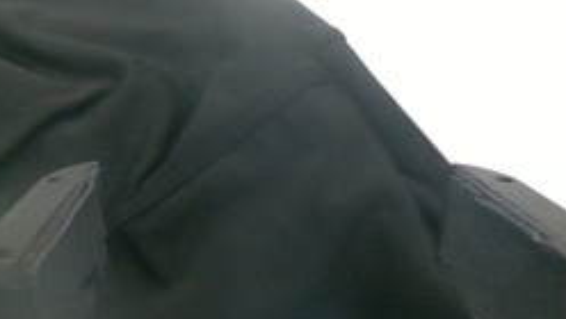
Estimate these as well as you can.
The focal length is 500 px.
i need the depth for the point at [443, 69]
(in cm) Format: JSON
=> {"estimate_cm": 19.8}
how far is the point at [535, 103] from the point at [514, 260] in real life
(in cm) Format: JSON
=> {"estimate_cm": 13.0}
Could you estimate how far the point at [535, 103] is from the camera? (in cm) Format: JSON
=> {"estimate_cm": 19.2}
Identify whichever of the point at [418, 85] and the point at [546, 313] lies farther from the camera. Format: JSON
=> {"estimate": "point at [418, 85]"}
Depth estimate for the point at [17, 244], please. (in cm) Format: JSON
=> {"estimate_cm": 6.3}
